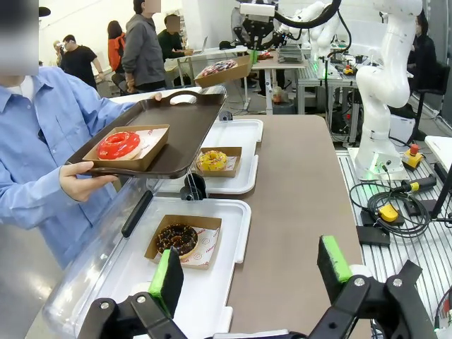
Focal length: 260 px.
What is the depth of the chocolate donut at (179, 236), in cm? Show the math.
Real size ~ 9.0 cm
Edge pixels: (156, 240), (197, 240)
Apparent size = 197 - 156 = 41 px
Distance = focal length * real size / apparent size = 260 * 9.0 / 41 = 57.1 cm
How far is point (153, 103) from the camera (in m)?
0.75
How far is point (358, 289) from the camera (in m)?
0.08
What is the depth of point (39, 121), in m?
0.50
